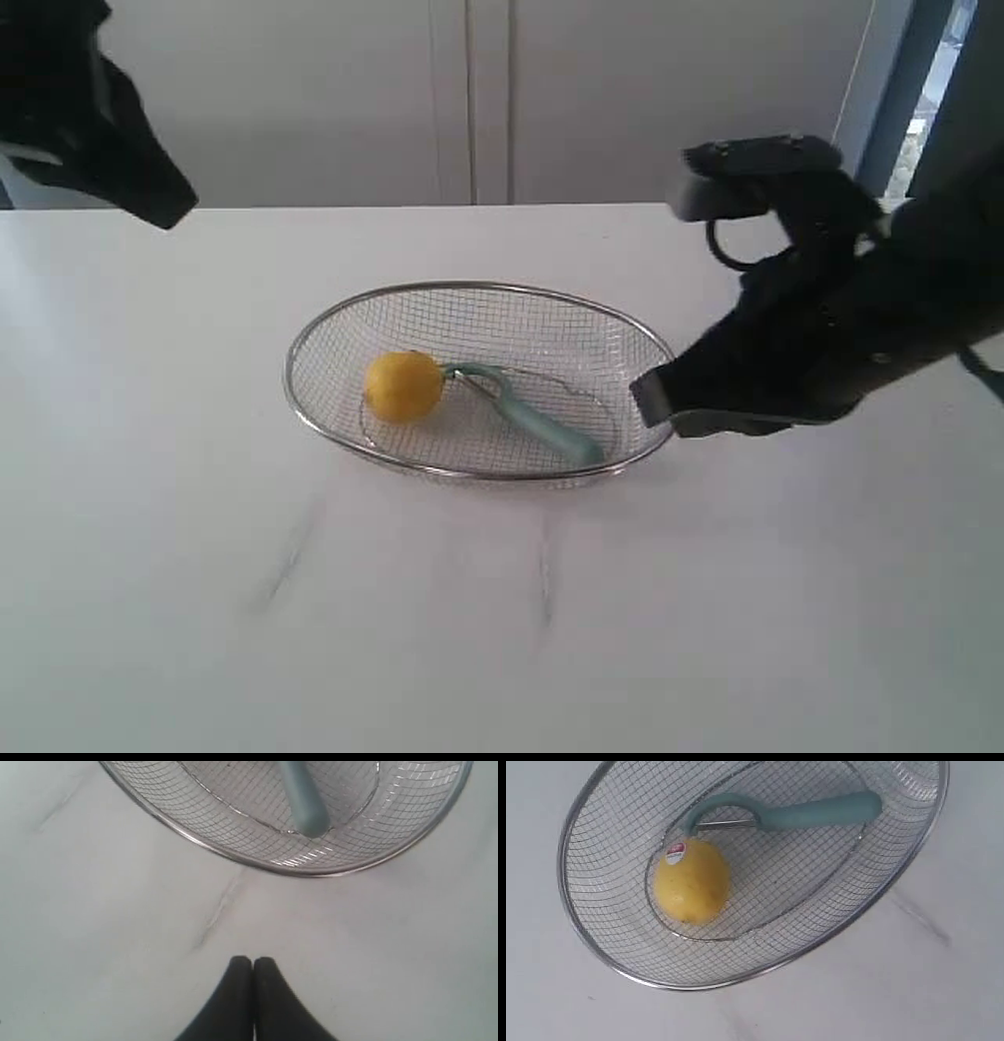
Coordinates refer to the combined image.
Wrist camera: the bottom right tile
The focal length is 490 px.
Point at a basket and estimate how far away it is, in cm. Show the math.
Location: (609, 960)
Endpoints: (557, 873), (901, 873)
Apparent span = 901 - 557 = 344 px
Real span: about 25.5 cm
Depth = focal length * real span / apparent span = 490 * 25.5 / 344 = 36.3 cm
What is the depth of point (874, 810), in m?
0.39
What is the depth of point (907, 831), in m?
0.42
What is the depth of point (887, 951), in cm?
40.9
